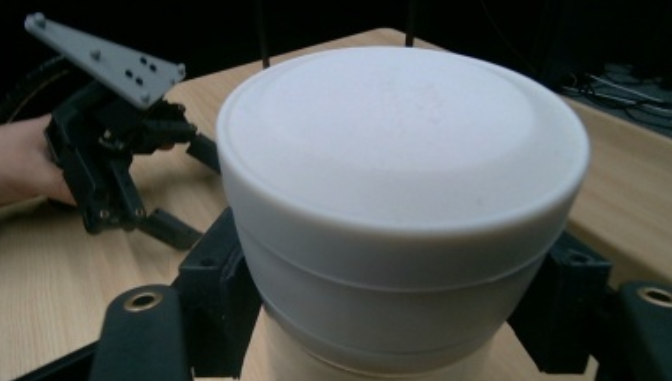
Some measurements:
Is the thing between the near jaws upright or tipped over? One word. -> Upright
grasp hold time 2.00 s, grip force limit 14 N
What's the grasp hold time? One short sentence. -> The grasp hold time is 2.00 s.
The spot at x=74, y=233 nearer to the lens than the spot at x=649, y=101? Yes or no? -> Yes.
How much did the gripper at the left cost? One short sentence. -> I can't tell its price from the photo.
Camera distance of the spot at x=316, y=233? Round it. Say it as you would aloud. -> Five centimetres.
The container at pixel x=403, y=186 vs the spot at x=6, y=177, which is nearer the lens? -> The container at pixel x=403, y=186.
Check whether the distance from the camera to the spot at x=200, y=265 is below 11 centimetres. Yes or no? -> Yes.
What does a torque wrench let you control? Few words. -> How tightly a fastener is turned
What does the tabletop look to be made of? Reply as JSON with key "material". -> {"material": "wood"}
